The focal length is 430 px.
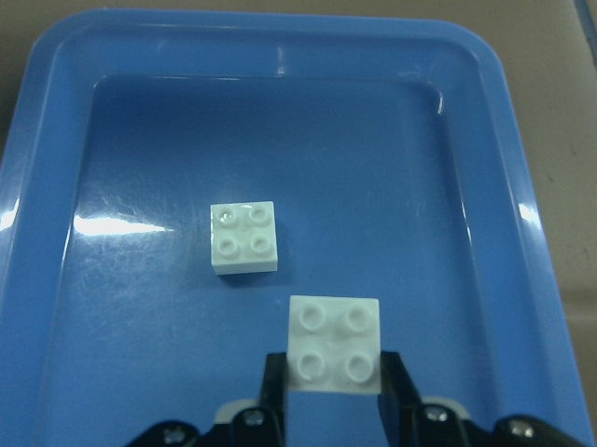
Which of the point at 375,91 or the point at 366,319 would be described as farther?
the point at 375,91

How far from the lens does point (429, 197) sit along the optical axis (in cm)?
25.3

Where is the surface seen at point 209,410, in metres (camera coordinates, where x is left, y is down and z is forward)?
(0.043, 0.088, 0.204)

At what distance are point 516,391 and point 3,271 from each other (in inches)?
9.52

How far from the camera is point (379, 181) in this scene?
25.5 centimetres

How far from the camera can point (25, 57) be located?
27.1 cm

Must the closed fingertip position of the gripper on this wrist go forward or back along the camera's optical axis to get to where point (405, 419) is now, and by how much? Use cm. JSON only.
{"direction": "back", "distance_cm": 4.9}

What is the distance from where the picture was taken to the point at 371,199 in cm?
25.0

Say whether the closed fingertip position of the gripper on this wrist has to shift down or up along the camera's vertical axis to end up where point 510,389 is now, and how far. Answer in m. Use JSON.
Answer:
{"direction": "down", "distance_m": 0.022}

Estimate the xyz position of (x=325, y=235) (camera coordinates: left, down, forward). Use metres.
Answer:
(-0.014, 0.006, 0.240)

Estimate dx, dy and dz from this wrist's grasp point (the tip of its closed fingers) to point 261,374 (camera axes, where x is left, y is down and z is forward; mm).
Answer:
(31, 16, 51)

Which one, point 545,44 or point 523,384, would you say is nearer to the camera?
point 523,384

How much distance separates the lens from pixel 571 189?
26.5cm

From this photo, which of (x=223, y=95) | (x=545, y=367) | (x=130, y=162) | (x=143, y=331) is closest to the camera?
(x=545, y=367)

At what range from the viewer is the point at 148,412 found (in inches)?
7.94

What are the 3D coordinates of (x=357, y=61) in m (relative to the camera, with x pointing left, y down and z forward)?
(-0.036, -0.101, 0.272)

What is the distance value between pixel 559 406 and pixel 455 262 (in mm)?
83

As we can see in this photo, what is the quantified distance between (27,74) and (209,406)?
0.646ft

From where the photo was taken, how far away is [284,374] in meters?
0.14

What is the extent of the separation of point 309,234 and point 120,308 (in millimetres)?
104

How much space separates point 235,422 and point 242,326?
4.41 inches

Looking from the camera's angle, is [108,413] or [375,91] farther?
[375,91]

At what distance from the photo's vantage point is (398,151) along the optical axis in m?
0.26

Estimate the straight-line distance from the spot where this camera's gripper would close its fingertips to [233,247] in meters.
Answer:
0.08

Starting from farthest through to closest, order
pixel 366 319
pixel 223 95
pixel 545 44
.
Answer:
pixel 545 44
pixel 223 95
pixel 366 319

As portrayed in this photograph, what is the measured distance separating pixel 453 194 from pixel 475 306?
6.6 cm

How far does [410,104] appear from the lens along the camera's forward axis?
0.28 metres
